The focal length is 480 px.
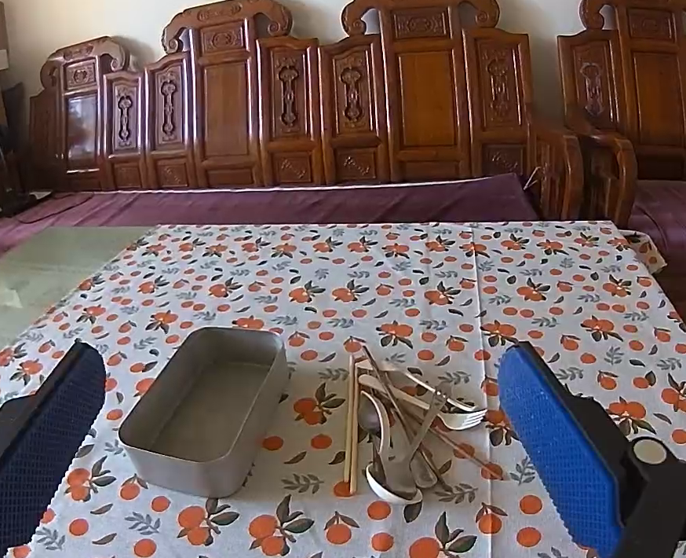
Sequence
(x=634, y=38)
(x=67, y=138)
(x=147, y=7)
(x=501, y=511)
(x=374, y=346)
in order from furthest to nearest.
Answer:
(x=67, y=138), (x=147, y=7), (x=634, y=38), (x=374, y=346), (x=501, y=511)

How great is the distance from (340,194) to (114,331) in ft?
3.03

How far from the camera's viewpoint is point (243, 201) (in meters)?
1.51

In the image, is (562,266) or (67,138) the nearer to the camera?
(562,266)

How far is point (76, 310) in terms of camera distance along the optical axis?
0.74 m

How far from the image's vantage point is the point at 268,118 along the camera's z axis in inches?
62.81

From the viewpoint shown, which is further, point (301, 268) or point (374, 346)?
point (301, 268)

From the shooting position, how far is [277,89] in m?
1.56

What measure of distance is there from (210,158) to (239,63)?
14.33 inches

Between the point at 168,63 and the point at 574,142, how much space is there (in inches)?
57.49

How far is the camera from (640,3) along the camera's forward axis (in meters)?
1.19

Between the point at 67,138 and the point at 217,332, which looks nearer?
the point at 217,332

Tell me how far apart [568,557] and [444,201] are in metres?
1.11

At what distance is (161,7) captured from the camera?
1.57 meters

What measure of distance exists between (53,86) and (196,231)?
1.43 metres

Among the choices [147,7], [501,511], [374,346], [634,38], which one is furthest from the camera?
[147,7]

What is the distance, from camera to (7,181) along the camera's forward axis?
1.72m

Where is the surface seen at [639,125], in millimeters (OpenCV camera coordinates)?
(987, -462, 1313)

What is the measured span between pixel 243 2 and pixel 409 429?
5.106 ft

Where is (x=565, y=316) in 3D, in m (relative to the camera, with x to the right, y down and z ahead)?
(0.306, 0.058, 0.617)

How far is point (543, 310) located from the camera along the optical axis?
0.64 metres

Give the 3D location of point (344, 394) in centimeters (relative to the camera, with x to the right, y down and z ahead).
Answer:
(0.3, 13.1, 53.7)

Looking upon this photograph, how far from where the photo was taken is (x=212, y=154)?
5.493 feet
